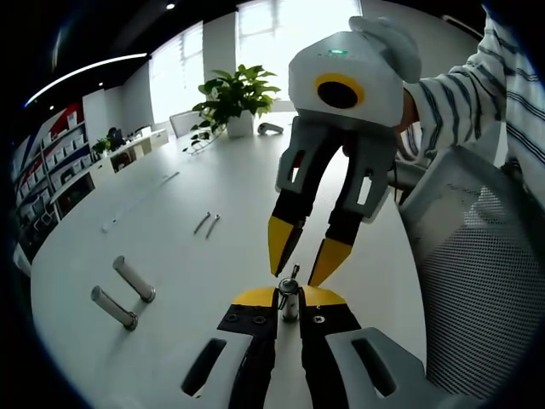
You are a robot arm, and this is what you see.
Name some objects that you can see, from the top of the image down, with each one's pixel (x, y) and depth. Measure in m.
green potted plant: [232, 101]; 0.670 m
gray mesh chair: [181, 123]; 1.293 m

